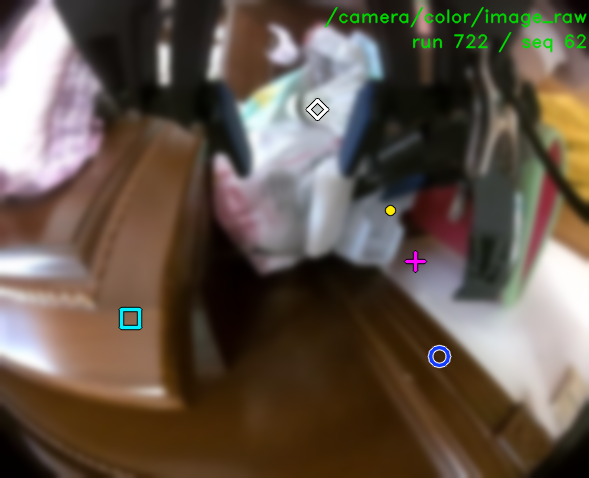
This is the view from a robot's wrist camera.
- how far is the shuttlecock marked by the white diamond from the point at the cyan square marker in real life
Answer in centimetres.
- Around 18.8 cm.
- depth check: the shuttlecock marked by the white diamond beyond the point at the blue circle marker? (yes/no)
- yes
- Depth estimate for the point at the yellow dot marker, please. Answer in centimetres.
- 21.0 cm.
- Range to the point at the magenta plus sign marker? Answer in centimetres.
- The depth is 32.6 cm.
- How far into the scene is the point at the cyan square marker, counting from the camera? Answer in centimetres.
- Around 6.6 cm.
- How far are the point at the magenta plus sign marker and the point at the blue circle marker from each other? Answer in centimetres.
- Straight line: 22.5 cm.
